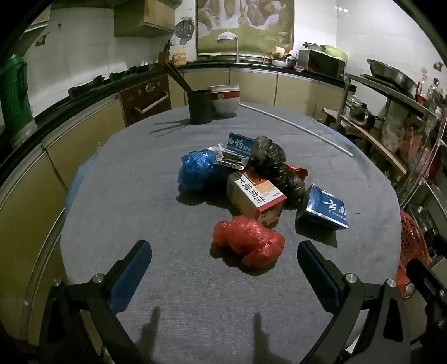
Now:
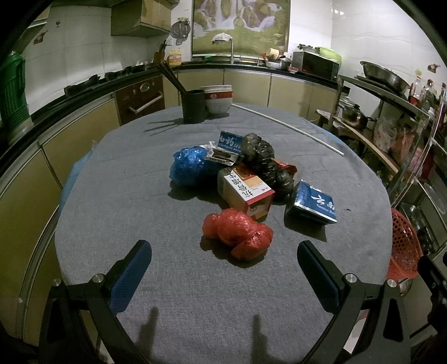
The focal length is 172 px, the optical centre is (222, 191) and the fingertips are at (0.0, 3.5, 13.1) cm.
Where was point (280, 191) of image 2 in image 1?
[291, 196]
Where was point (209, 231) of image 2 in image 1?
[219, 239]
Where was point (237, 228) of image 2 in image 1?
[249, 237]
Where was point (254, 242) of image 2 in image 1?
[265, 251]
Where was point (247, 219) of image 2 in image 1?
[259, 227]
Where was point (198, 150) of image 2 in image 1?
[207, 153]
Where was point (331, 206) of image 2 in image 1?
[342, 211]
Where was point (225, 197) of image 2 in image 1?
[234, 202]
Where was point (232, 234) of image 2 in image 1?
[243, 242]
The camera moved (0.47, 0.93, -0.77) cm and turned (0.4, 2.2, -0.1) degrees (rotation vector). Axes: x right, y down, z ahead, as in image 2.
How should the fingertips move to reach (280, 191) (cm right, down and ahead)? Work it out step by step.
In image 1: (291, 196)
Lens distortion: small
Corrected for the turn = (291, 196) rotated by (-0.4, -2.2, 0.1) degrees = (283, 197)
Disparity in y = 197 − 191 = 6 px, too small to triangulate
Depth by eye ≈ 26.4 cm
Right of the camera ≈ 9.3 cm
Down from the camera ≈ 0.0 cm
From the fingertips = (right, down, depth) − fingertips = (9.3, 0.0, 26.4) − (0.0, 3.5, 13.1) = (9.3, -3.5, 13.3) cm
If I closed now, would that point be between the fingertips? no
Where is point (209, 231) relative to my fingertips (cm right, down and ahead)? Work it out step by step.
In image 1: (219, 239)
Lens distortion: small
Corrected for the turn = (219, 239) rotated by (-0.4, -2.2, 0.1) degrees = (212, 240)
Disparity in y = 240 − 231 = 9 px, too small to triangulate
Depth by eye ≈ 20.2 cm
Right of the camera = (x − centre x) × depth ÷ focal length = (209 − 222) × 20.2 ÷ 172 = -1.5 cm
Down from the camera = (y − centre y) × depth ÷ focal length = (231 − 191) × 20.2 ÷ 172 = 4.7 cm
From the fingertips = (right, down, depth) − fingertips = (-1.5, 4.7, 20.2) − (0.0, 3.5, 13.1) = (-1.5, 1.2, 7.1) cm
If I closed now, would that point be between the fingertips? no
